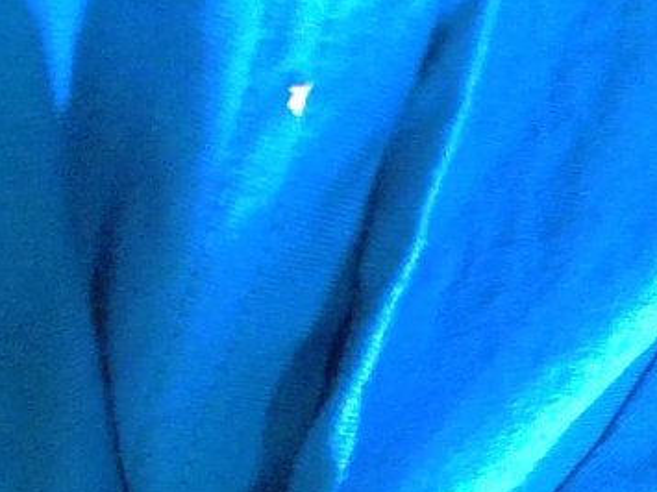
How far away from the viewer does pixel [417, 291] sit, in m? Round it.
0.09 m.
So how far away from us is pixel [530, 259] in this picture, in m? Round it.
0.09 m.
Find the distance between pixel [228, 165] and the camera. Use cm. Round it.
8 cm.
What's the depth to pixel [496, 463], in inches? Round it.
4 in.
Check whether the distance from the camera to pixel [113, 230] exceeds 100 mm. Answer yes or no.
No.
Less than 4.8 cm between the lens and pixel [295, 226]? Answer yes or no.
No.
